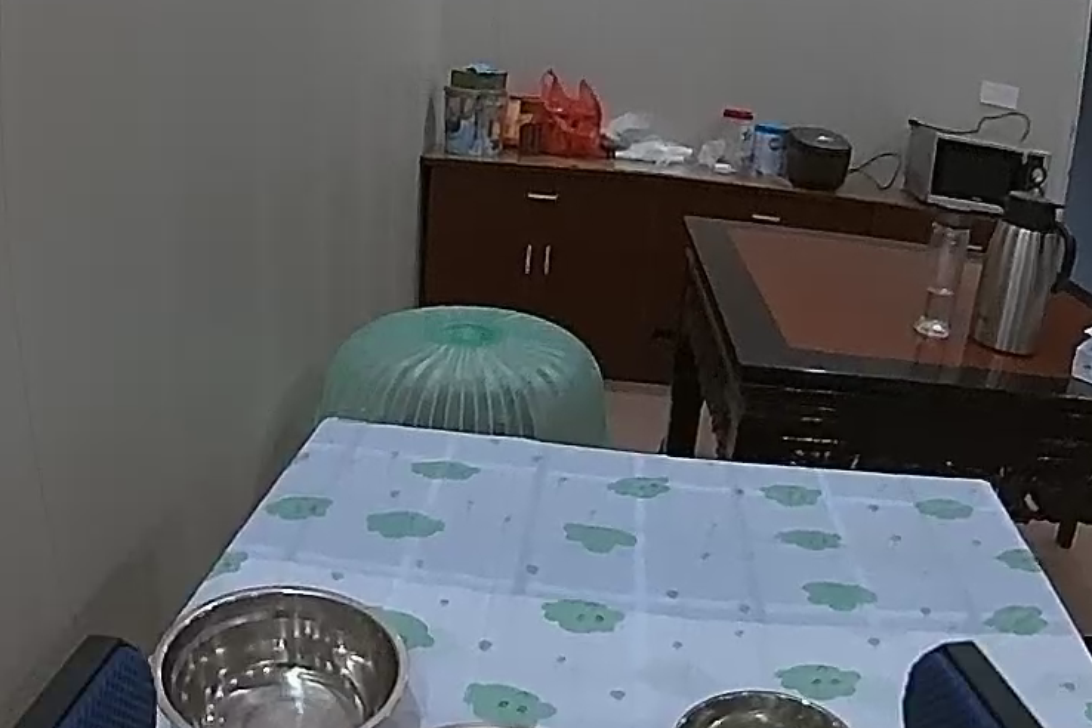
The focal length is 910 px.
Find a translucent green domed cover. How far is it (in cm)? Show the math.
Location: (471, 370)
Endpoints: (336, 354), (601, 383)
Apparent size = √((601 − 336)² + (383 − 354)²) = 267 px
Actual size ≈ 50.2 cm
Distance = focal length × actual size ÷ apparent size = 910 × 50.2 ÷ 267 = 171.1 cm
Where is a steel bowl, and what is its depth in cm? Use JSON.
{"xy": [274, 676], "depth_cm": 62.6}
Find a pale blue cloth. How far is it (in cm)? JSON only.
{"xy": [577, 591], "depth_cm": 76.4}
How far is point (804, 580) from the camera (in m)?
0.789
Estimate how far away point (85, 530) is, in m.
0.995
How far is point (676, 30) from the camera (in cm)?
312.1
